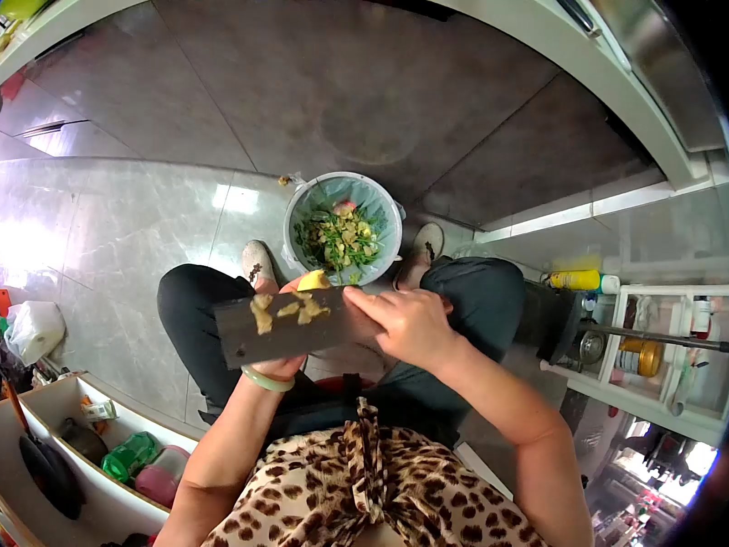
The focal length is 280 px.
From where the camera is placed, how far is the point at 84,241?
0.727 metres

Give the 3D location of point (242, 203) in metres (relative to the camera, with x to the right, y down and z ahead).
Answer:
(-0.387, -0.226, 0.821)

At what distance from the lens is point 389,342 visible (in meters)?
0.306

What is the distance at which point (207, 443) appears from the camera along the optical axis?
26.4 centimetres

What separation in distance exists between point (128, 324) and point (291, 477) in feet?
3.089

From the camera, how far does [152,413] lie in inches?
26.95

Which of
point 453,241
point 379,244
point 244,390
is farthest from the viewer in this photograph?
point 453,241

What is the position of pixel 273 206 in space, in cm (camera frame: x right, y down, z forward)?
(-28.0, -20.9, 82.2)

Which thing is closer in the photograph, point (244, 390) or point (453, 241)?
point (244, 390)

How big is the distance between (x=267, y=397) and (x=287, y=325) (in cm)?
12.0

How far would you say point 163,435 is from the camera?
2.289 feet

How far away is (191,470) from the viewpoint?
9.41 inches

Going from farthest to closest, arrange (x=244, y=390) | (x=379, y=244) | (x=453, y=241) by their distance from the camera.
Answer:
(x=453, y=241), (x=379, y=244), (x=244, y=390)

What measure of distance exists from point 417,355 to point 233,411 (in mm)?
233

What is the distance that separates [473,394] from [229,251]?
77.7cm

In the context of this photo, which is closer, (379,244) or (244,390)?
(244,390)

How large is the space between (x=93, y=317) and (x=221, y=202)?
0.748m

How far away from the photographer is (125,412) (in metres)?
0.659

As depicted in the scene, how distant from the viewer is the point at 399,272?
860 mm

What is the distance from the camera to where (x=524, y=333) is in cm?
99.0

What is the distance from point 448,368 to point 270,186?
2.520 feet

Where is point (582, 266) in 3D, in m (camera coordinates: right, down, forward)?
(0.808, -0.022, 0.798)
